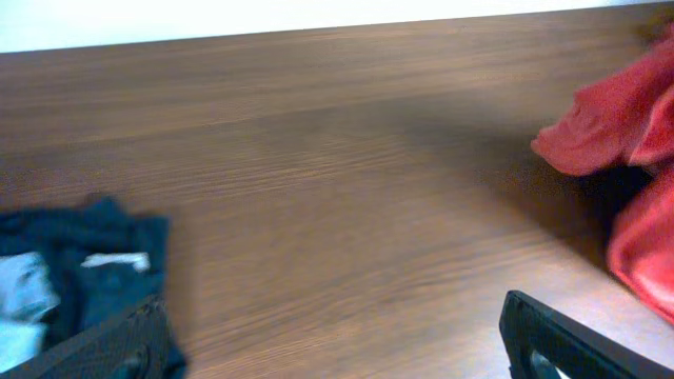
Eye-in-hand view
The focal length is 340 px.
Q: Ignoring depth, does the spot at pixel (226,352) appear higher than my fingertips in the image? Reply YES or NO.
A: NO.
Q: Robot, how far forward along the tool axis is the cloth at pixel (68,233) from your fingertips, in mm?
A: 217 millimetres ahead.
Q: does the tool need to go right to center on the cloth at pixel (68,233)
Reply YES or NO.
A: NO
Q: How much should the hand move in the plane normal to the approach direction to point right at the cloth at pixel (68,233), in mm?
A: Move 272 millimetres left and 118 millimetres down.
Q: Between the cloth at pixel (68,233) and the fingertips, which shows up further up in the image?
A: The cloth at pixel (68,233) is further up in the image.
